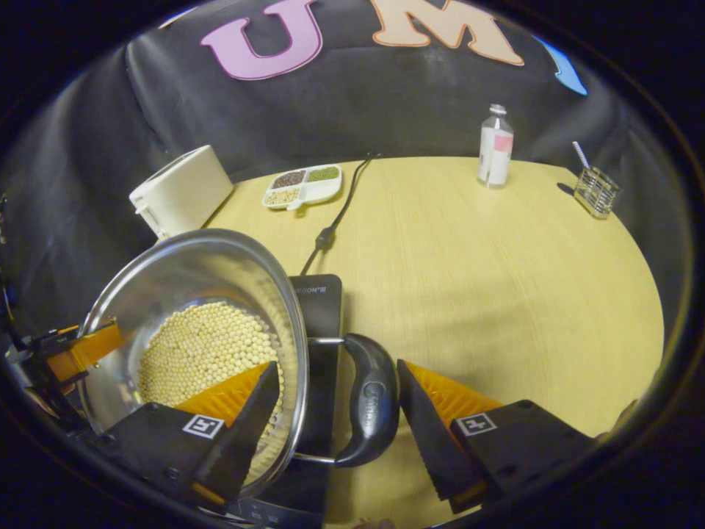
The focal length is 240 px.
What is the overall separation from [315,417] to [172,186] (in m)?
0.451

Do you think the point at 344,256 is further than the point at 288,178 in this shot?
No

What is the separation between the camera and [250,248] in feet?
0.544

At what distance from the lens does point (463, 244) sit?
0.301m

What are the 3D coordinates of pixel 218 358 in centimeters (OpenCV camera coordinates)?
(-12.3, 9.9, 17.7)

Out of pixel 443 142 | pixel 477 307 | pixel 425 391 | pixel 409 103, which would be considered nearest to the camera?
pixel 425 391

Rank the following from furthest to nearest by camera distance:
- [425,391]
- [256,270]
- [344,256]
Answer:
1. [344,256]
2. [256,270]
3. [425,391]

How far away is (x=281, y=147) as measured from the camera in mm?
516

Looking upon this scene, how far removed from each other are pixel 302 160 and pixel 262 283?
503 millimetres

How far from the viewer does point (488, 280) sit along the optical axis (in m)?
0.256

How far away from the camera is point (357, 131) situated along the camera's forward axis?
1.577 feet

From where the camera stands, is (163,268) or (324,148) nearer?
(163,268)

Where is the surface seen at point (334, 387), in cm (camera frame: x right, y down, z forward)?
(-1.2, 10.4, 15.3)

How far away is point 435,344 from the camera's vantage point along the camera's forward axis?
0.216 metres

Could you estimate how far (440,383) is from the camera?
0.110m

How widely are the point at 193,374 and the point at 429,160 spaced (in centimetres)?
61.3

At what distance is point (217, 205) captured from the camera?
44.8 centimetres

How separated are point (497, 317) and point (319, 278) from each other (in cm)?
20.1

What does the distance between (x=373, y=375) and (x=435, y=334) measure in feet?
0.445

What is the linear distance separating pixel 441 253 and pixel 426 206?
4.66 inches

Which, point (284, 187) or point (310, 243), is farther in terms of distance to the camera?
point (284, 187)

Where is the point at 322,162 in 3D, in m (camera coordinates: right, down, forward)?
(-0.073, -0.302, 0.555)

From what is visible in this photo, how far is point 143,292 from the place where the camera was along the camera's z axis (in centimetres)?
18.6
